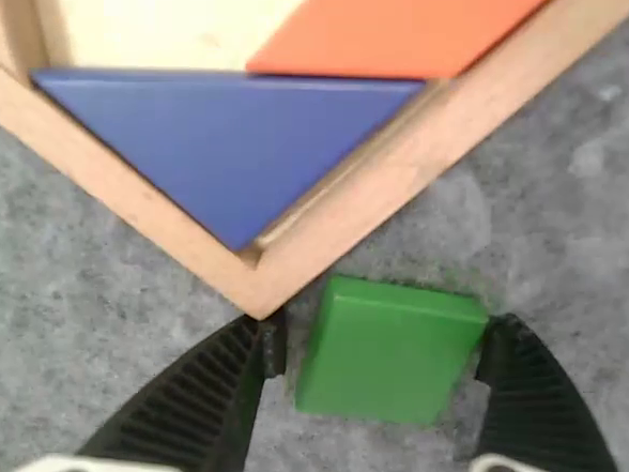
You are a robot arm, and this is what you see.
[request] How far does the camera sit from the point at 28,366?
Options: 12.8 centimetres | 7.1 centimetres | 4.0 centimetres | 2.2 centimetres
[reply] 12.8 centimetres
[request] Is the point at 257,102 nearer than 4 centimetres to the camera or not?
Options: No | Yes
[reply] No
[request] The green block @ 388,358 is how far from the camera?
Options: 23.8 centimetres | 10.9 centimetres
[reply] 10.9 centimetres
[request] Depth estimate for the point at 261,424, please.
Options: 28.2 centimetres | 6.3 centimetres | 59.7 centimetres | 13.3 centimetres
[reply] 13.3 centimetres
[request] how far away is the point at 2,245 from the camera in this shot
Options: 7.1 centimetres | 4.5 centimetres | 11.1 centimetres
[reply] 11.1 centimetres
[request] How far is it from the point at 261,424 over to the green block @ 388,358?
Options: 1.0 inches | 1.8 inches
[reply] 1.8 inches
